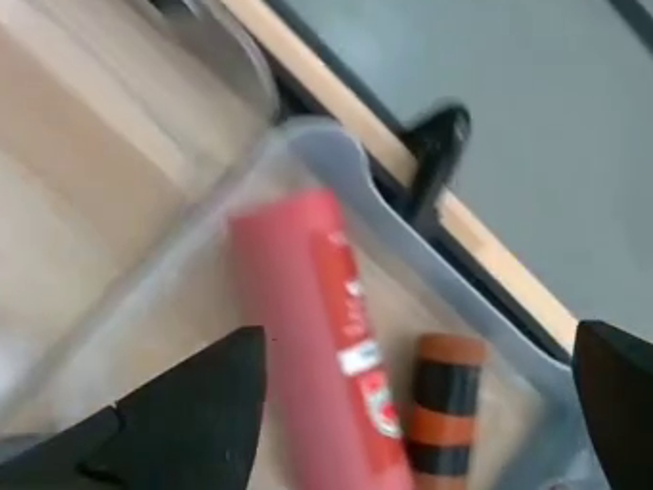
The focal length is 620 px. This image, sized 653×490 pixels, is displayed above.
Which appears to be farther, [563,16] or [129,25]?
[563,16]

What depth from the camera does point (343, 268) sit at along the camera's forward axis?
0.256m

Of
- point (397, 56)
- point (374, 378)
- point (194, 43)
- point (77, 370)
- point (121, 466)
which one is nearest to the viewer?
point (121, 466)

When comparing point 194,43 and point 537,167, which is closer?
point 194,43

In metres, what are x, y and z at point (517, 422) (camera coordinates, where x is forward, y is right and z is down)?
(0.327, 0.103, 0.095)

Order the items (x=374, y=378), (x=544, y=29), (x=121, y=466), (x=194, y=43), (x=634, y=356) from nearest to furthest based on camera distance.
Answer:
(x=121, y=466)
(x=634, y=356)
(x=374, y=378)
(x=194, y=43)
(x=544, y=29)

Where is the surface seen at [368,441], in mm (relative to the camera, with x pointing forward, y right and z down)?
(253, 18, 80)

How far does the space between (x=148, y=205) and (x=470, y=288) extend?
0.155m

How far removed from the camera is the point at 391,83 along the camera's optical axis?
1227mm

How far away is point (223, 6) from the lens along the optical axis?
0.956ft

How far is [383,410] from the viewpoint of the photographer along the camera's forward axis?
0.841 ft

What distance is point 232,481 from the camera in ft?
0.291

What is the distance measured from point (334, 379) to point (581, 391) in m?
0.157

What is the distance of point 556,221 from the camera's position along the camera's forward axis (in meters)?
1.308

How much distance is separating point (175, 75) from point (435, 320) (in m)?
0.174

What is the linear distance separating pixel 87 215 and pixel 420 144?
159mm

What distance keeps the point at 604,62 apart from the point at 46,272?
55.46 inches

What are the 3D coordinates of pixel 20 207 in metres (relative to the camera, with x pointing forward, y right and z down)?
(0.274, -0.129, -0.016)

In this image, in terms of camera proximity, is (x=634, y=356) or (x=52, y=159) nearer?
(x=634, y=356)

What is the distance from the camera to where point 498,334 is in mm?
312

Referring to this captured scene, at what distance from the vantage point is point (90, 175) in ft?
0.926

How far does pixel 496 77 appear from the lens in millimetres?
1295

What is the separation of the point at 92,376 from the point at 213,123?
12.5 centimetres
